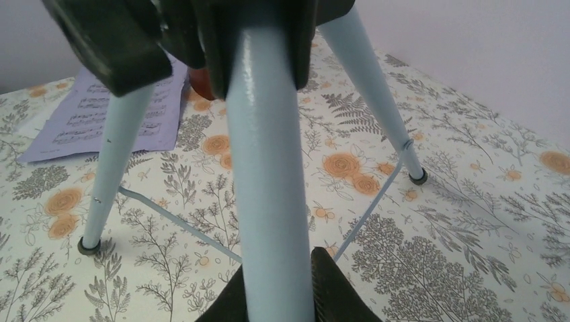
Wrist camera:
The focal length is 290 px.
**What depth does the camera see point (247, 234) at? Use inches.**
2.5 in

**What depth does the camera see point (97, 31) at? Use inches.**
1.8 in

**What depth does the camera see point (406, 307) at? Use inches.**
9.6 in

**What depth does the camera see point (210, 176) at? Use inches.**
14.2 in

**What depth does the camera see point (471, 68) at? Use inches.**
17.2 in

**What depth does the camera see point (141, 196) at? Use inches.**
13.3 in

